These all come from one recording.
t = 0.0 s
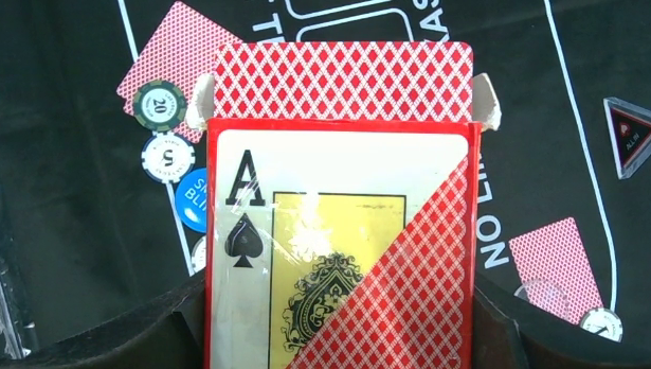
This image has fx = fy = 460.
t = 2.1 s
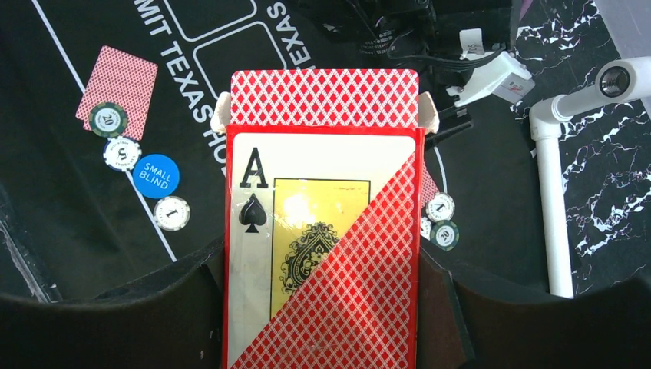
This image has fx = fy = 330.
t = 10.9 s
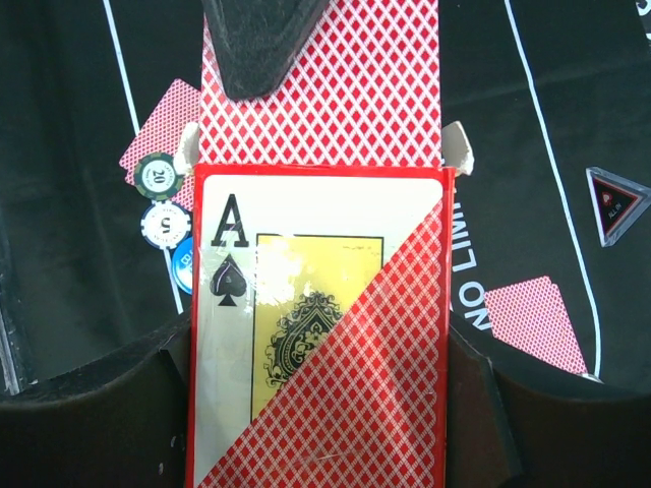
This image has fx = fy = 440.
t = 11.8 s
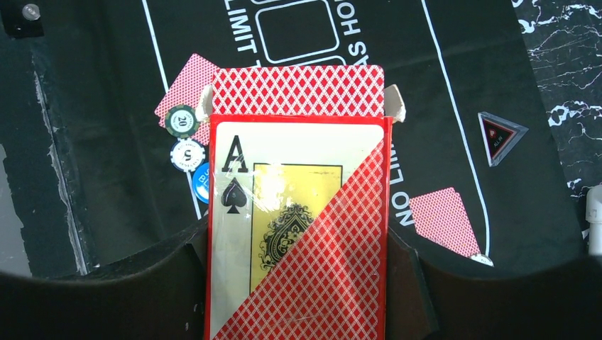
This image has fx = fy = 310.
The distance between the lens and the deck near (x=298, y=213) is eleven centimetres.
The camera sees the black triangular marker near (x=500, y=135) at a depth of thirty-seven centimetres.
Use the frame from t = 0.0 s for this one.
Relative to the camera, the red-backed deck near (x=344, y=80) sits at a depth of eleven centimetres.
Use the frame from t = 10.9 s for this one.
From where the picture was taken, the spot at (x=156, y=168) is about thirty-six centimetres away.
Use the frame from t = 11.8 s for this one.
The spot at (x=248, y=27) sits thirty-eight centimetres from the camera.
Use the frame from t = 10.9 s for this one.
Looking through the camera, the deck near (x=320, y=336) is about eleven centimetres away.
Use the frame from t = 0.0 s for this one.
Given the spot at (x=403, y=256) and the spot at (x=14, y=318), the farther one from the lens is the spot at (x=14, y=318).
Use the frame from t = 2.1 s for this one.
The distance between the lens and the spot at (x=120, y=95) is thirty-seven centimetres.
